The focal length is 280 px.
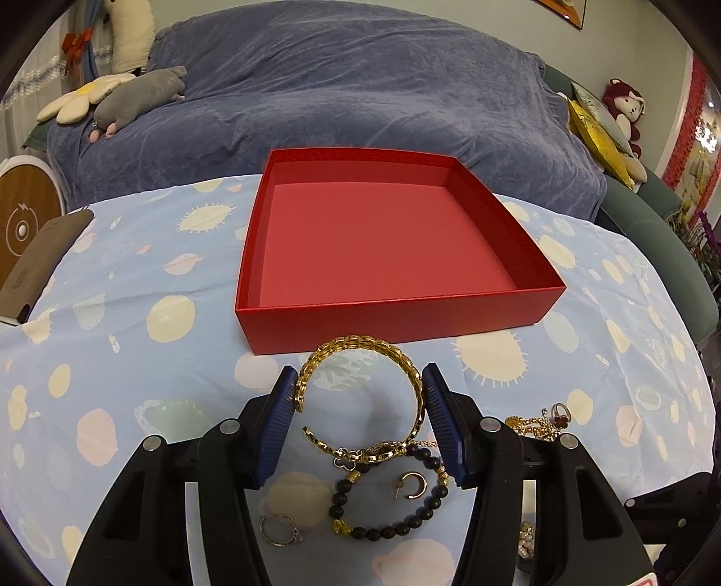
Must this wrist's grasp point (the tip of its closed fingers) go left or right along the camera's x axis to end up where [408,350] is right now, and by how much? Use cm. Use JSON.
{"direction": "right", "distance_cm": 3.2}

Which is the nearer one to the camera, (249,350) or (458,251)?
(249,350)

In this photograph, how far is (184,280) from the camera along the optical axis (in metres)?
0.205

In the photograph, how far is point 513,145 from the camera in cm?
70.7

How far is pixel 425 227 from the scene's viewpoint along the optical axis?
0.290 metres

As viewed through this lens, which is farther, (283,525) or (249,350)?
(249,350)

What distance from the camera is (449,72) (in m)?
0.840

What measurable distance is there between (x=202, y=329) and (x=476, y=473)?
0.192m

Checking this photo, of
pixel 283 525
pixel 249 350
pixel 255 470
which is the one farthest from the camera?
pixel 249 350

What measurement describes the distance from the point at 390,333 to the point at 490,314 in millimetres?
75

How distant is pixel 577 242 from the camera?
343mm

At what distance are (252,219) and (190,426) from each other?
0.151 m

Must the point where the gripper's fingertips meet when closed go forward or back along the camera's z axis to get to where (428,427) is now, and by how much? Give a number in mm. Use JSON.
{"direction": "forward", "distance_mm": 27}

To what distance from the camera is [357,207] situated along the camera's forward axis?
0.298 m

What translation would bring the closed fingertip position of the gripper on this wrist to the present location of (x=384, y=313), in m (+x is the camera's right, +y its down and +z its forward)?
(0.013, -0.029, 0.030)

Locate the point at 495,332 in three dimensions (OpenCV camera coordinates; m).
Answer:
(0.110, 0.025, 0.211)

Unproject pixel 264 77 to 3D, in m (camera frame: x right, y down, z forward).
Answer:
(-0.380, -0.880, 0.774)

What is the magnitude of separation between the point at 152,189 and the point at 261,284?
79.0 cm

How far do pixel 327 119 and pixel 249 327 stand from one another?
697 millimetres

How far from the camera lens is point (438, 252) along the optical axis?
0.868 feet

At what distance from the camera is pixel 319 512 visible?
0.119 metres

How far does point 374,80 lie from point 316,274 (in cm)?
101.0

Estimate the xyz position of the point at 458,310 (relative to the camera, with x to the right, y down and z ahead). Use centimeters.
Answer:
(6.3, 0.5, 17.4)

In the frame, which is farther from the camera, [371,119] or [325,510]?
[371,119]

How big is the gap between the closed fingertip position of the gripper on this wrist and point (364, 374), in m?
0.048

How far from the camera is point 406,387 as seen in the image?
0.174 metres

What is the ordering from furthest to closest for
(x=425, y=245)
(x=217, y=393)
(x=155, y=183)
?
(x=155, y=183)
(x=425, y=245)
(x=217, y=393)
